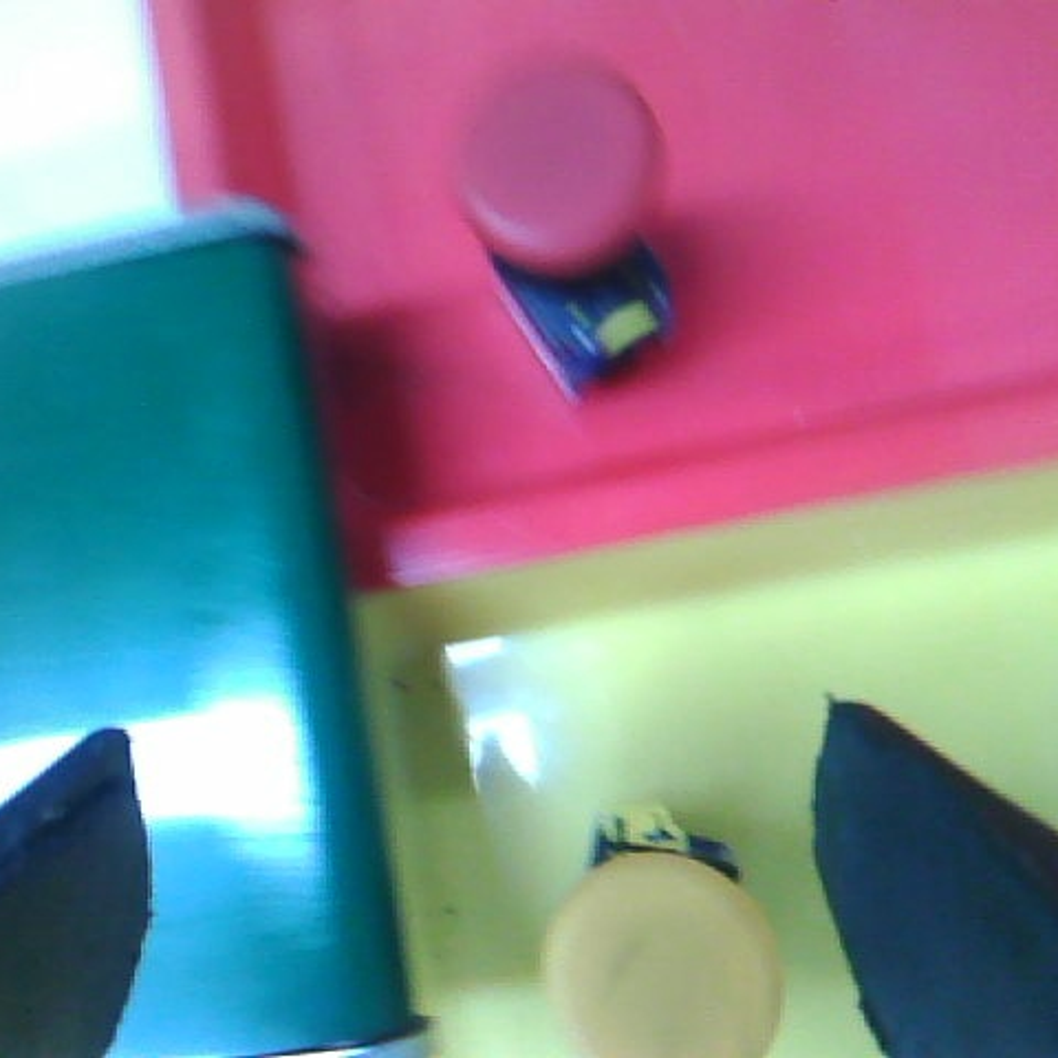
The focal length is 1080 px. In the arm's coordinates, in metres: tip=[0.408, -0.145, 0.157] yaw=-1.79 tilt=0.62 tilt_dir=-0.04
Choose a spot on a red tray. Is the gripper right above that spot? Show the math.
Red tray: pixel (913, 232)
Spot straight below the gripper: (569, 793)
Offset right in the picture: about 0.087 m
Offset up in the picture: about 0.128 m
Picture right, in the arm's axes = (cos(yaw), sin(yaw)) = (cos(-1.79), sin(-1.79)) = (-0.217, -0.976)
Picture up, in the arm's axes = (-sin(yaw), cos(yaw)) = (0.976, -0.217)
Move = offset right * picture right + offset up * picture up = 0.087 * (-0.217, -0.976) + 0.128 * (0.976, -0.217) = (0.106, -0.113) m
Target = tip + move = (0.408, -0.145) + (0.106, -0.113) = (0.514, -0.258) m
Distance to move = sqrt(0.106^2 + (-0.113)^2) = 0.155 m
Lined up (within 0.02 m)? 0.155 >= 0.02, so no
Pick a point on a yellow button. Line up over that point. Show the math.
Yellow button: pixel (660, 948)
Spot straight below the gripper: (569, 793)
Offset right in the picture: about 0.018 m
Offset up in the picture: about -0.024 m
Picture right, in the arm's axes = (cos(yaw), sin(yaw)) = (cos(-1.79), sin(-1.79)) = (-0.217, -0.976)
Picture up, in the arm's axes = (-sin(yaw), cos(yaw)) = (0.976, -0.217)
Move = offset right * picture right + offset up * picture up = 0.018 * (-0.217, -0.976) + (-0.024) * (0.976, -0.217) = (-0.027, -0.012) m
Target = tip + move = (0.408, -0.145) + (-0.027, -0.012) = (0.381, -0.157) m
Distance to move = sqrt((-0.027)^2 + (-0.012)^2) = 0.030 m
Lined up before the move (within 0.02 m)? 0.030 >= 0.02, so no
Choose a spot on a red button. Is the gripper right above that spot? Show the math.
Red button: pixel (560, 155)
Spot straight below the gripper: (569, 793)
Offset right in the picture: about 0.008 m
Offset up in the picture: about 0.108 m
Picture right, in the arm's axes = (cos(yaw), sin(yaw)) = (cos(-1.79), sin(-1.79)) = (-0.217, -0.976)
Picture up, in the arm's axes = (-sin(yaw), cos(yaw)) = (0.976, -0.217)
Move = offset right * picture right + offset up * picture up = 0.008 * (-0.217, -0.976) + 0.108 * (0.976, -0.217) = (0.104, -0.031) m
Target = tip + move = (0.408, -0.145) + (0.104, -0.031) = (0.512, -0.176) m
Distance to move = sqrt(0.104^2 + (-0.031)^2) = 0.109 m
Lined up (within 0.02 m)? 0.109 >= 0.02, so no
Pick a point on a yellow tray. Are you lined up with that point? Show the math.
Yellow tray: pixel (1001, 607)
Spot straight below the gripper: (569, 793)
Offset right in the picture: about 0.098 m
Offset up in the picture: about 0.039 m
Picture right, in the arm's axes = (cos(yaw), sin(yaw)) = (cos(-1.79), sin(-1.79)) = (-0.217, -0.976)
Picture up, in the arm's axes = (-sin(yaw), cos(yaw)) = (0.976, -0.217)
Move = offset right * picture right + offset up * picture up = 0.098 * (-0.217, -0.976) + 0.039 * (0.976, -0.217) = (0.017, -0.104) m
Target = tip + move = (0.408, -0.145) + (0.017, -0.104) = (0.425, -0.249) m
Distance to move = sqrt(0.017^2 + (-0.104)^2) = 0.105 m
Lined up (within 0.02 m)? 0.105 >= 0.02, so no
